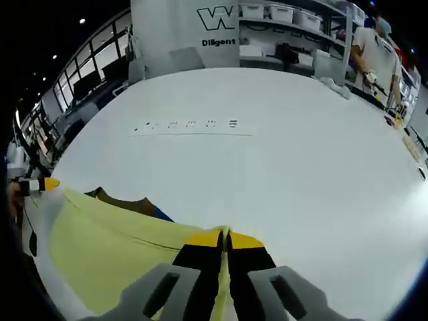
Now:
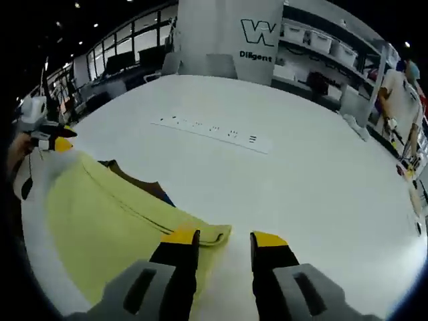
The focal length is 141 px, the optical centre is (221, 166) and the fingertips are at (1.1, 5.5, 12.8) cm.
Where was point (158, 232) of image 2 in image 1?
[160, 252]
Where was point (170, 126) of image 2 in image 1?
[147, 133]
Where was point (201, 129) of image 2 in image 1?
[177, 127]
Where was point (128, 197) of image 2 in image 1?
[122, 223]
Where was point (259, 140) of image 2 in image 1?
[240, 123]
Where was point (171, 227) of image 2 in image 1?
[171, 243]
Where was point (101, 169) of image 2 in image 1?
[91, 201]
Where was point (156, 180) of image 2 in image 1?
[144, 196]
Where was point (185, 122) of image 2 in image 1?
[160, 125]
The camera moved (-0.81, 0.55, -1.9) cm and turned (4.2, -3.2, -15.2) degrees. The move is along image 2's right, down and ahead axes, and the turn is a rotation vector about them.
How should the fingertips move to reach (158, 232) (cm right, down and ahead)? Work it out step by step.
Match in image 1: (160, 252)
Lens distortion: too large to triangulate
Depth by eye ≈ 14.0 cm
Right of the camera ≈ -7.3 cm
Down from the camera ≈ 7.6 cm
From the fingertips = (right, down, depth) − fingertips = (-7.3, 7.6, 14.0) − (1.1, 5.5, 12.8) = (-8.4, 2.1, 1.2) cm
Is that point where the fingertips would close? no
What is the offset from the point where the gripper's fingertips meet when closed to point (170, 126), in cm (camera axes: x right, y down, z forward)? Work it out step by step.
Match in image 1: (147, 133)
Lens distortion: too large to triangulate
Depth by eye ≈ 30.2 cm
Right of the camera ≈ -11.8 cm
Down from the camera ≈ -9.5 cm
From the fingertips = (right, down, depth) − fingertips = (-11.8, -9.5, 30.2) − (1.1, 5.5, 12.8) = (-12.9, -15.0, 17.4) cm
Is that point where the fingertips would close? no
